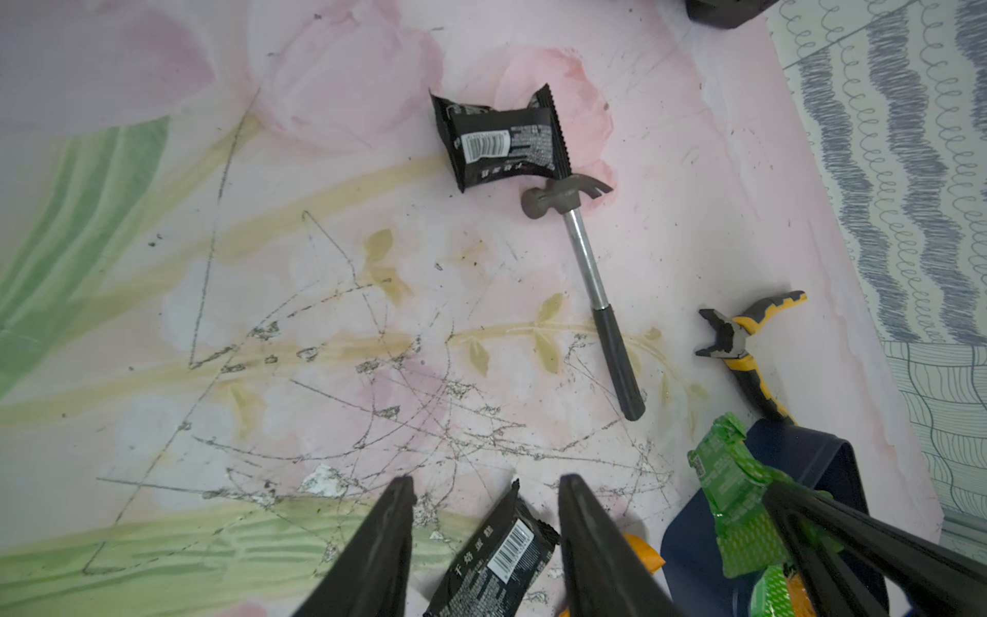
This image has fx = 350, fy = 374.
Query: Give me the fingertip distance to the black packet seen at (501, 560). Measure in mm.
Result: 119mm
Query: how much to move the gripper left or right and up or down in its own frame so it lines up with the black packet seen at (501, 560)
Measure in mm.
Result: 8mm to the right; 111mm down
